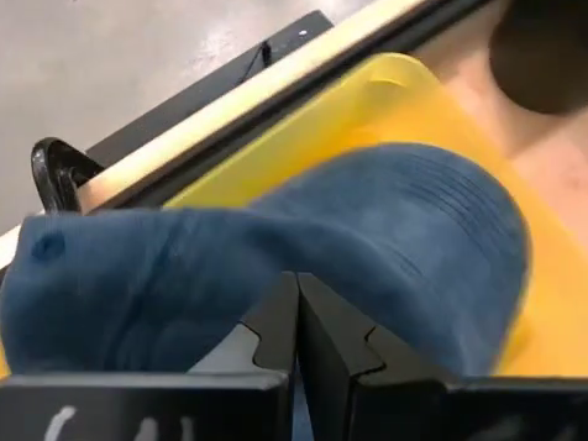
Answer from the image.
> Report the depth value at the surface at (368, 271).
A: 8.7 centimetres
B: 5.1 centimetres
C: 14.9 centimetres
C
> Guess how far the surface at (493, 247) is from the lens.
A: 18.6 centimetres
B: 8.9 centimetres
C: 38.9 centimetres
A
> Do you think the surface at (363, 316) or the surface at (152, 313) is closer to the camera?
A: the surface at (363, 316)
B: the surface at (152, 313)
A
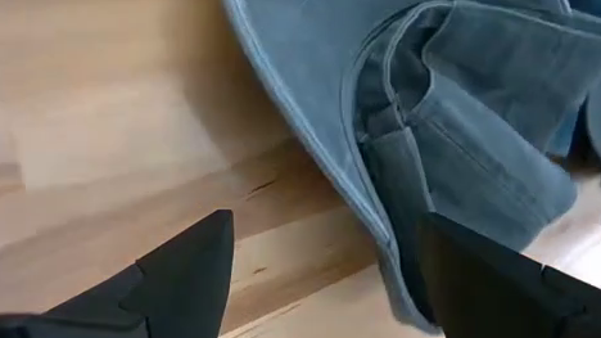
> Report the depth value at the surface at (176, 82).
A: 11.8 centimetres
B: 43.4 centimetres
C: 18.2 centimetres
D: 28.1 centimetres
C
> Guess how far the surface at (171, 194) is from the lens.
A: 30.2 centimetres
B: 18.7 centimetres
B
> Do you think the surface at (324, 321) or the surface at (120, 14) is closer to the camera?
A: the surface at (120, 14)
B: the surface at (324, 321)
A
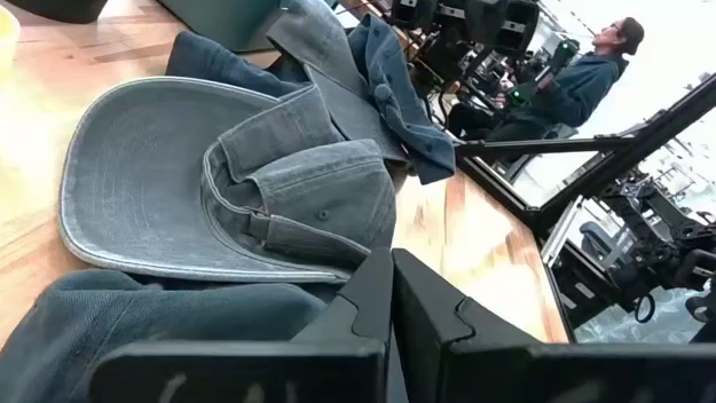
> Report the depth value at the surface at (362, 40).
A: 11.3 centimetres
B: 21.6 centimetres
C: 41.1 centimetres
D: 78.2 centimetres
C
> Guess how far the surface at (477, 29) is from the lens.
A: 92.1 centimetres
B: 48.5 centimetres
B
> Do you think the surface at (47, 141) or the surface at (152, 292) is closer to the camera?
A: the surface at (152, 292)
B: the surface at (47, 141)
A
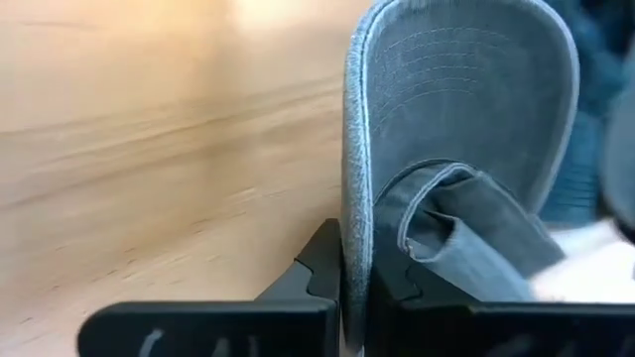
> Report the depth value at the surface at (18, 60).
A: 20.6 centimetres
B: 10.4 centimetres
B
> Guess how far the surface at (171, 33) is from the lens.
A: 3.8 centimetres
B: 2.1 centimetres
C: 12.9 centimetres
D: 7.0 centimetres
C
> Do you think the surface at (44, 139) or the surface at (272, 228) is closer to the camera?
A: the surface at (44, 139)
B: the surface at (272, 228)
A
